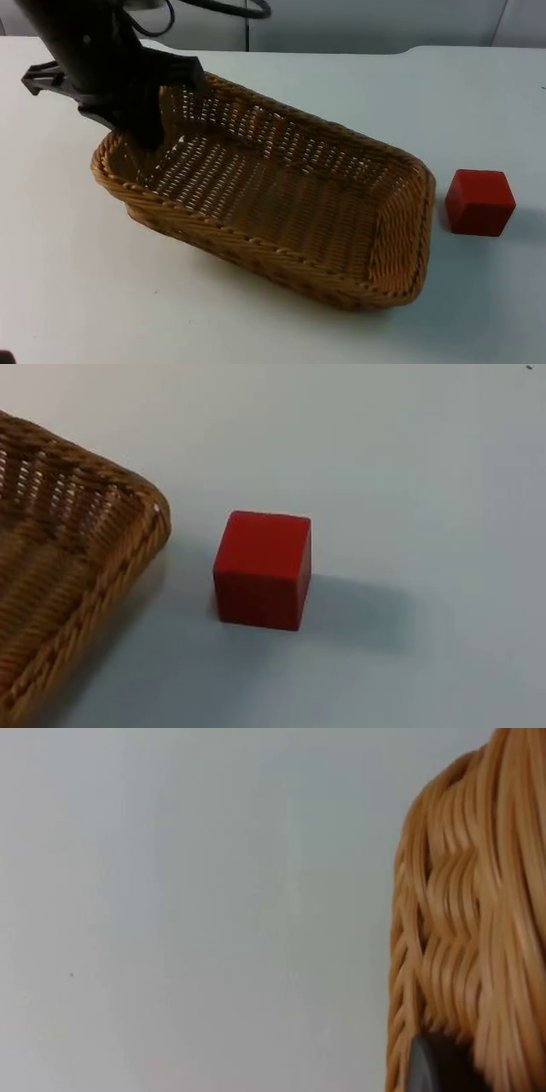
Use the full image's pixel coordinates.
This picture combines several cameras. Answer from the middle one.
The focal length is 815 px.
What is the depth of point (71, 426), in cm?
62.7
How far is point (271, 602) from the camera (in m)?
0.48
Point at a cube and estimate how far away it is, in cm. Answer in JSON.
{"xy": [263, 568], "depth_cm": 46.1}
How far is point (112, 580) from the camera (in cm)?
46.4
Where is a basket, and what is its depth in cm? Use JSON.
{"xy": [62, 641], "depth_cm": 44.1}
